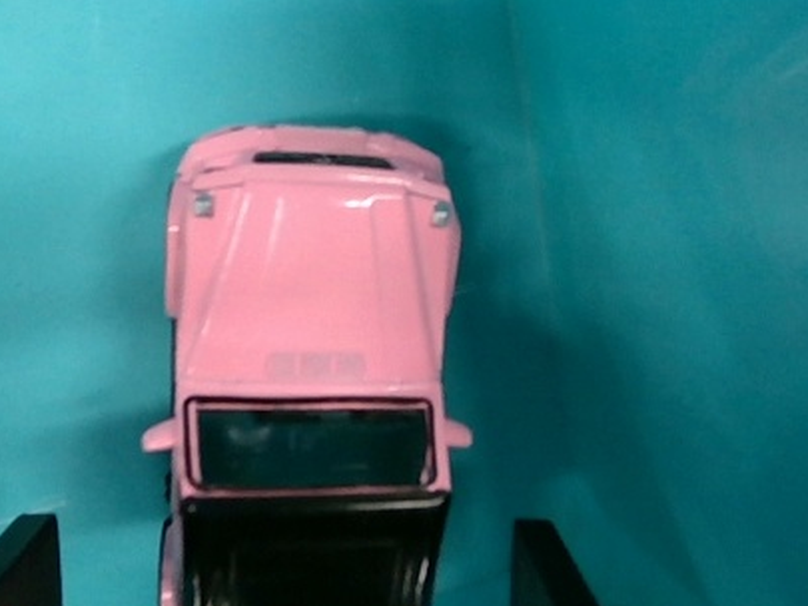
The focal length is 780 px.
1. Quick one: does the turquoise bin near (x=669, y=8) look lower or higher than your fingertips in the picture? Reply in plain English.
In the picture, the turquoise bin near (x=669, y=8) appears higher than the fingertips.
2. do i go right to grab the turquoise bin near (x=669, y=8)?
yes
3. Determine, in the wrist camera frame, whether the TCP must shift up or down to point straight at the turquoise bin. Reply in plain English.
Up, toward the turquoise bin.
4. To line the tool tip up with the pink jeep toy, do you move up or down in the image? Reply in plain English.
Camera frame says up.
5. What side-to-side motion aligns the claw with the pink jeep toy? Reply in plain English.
About 5 millimeters right, I think.
